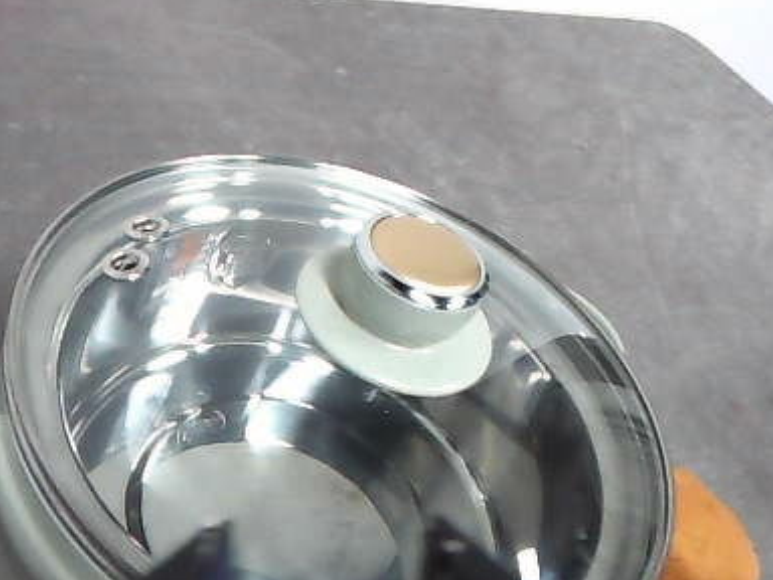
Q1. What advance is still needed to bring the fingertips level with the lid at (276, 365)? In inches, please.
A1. 11

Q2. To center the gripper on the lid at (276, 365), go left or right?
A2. left

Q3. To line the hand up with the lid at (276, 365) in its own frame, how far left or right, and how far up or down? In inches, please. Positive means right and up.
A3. (-1, -3)

